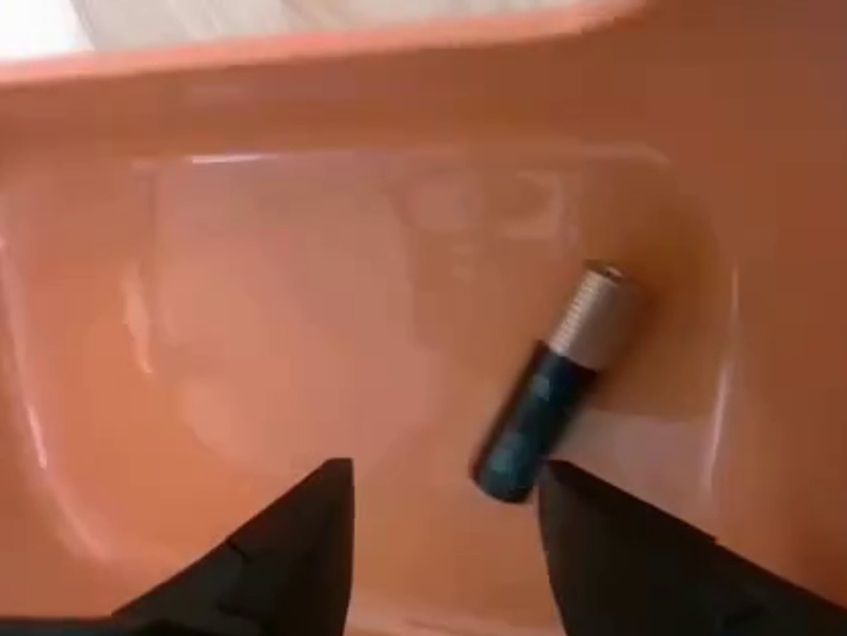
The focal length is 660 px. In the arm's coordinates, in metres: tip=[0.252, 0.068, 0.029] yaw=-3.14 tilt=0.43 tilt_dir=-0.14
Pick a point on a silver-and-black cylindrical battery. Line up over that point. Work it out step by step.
Silver-and-black cylindrical battery: at (574, 355)
Spot straight below the gripper: (495, 424)
Gap right in the picture: about 0.015 m
Gap up in the picture: about 0.016 m
Picture right, in the arm's axes = (cos(yaw), sin(yaw)) = (cos(-3.14), sin(-3.14)) = (-1.000, -0.002)
Picture up, in the arm's axes = (-sin(yaw), cos(yaw)) = (0.002, -1.000)
Move = gap right * picture right + gap up * picture up = 0.015 * (-1.000, -0.002) + 0.016 * (0.002, -1.000) = (-0.015, -0.016) m
Target = tip + move = (0.252, 0.068) + (-0.015, -0.016) = (0.237, 0.052) m
Distance to move = sqrt((-0.015)^2 + (-0.016)^2) = 0.022 m
Lined up before moving (within 0.02 m)? 0.022 >= 0.02, so no
